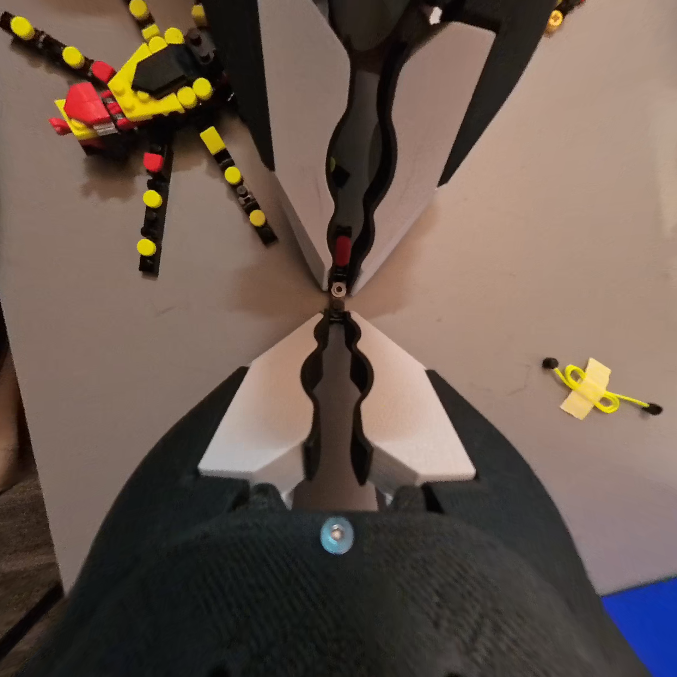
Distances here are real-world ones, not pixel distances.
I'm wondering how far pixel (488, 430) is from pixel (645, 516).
19.7 cm
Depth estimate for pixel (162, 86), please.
12.7 cm
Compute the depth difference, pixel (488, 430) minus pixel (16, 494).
-77.7 cm
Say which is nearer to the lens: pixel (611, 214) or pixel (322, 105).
pixel (322, 105)
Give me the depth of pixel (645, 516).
17.3 cm
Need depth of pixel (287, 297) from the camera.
15.6 cm
